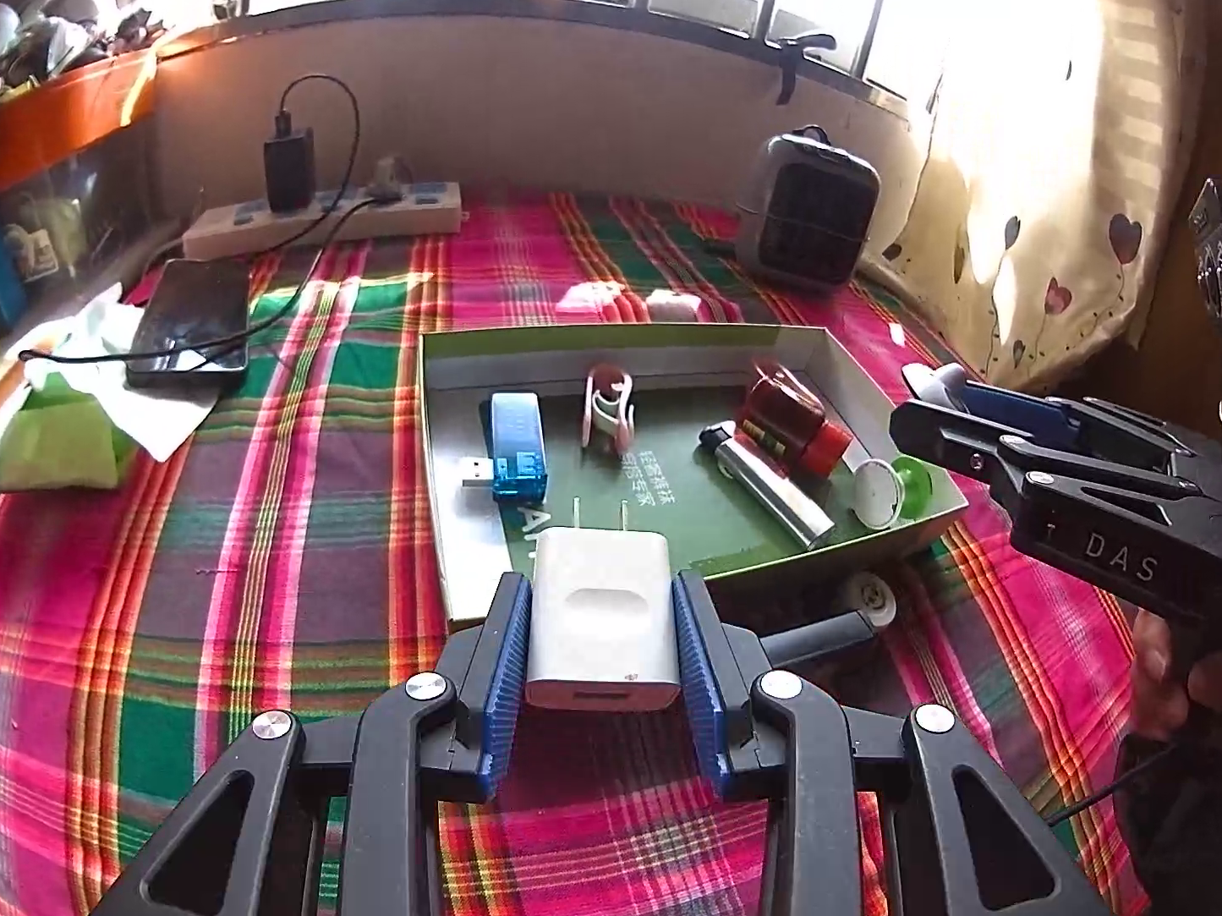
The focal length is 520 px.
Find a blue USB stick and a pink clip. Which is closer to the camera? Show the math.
Blue USB stick: pixel (518, 446), depth ~ 21.3 cm
Pink clip: pixel (609, 410), depth ~ 24.3 cm
Comparison: 21.3 < 24.3
Closer: blue USB stick
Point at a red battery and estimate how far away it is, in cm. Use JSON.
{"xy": [793, 419], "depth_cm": 24.0}
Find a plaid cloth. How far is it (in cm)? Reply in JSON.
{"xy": [260, 554], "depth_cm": 17.3}
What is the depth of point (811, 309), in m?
0.402
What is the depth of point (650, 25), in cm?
39.4
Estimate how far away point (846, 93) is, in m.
0.456
